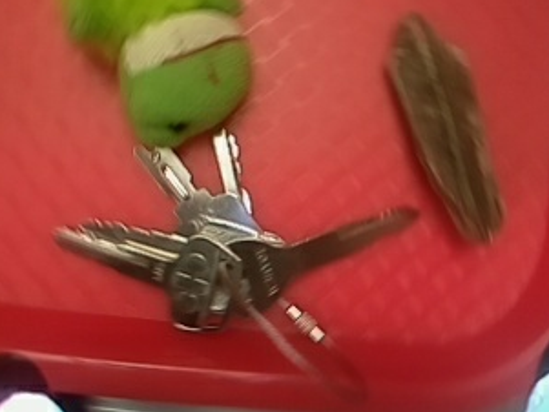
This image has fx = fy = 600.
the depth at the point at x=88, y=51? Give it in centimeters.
17.2 cm
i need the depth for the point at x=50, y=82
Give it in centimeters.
17.1 cm
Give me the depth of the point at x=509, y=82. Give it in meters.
0.184 m
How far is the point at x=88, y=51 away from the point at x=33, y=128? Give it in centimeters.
2.7 cm
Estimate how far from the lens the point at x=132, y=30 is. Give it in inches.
5.6 in
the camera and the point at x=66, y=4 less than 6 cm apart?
No
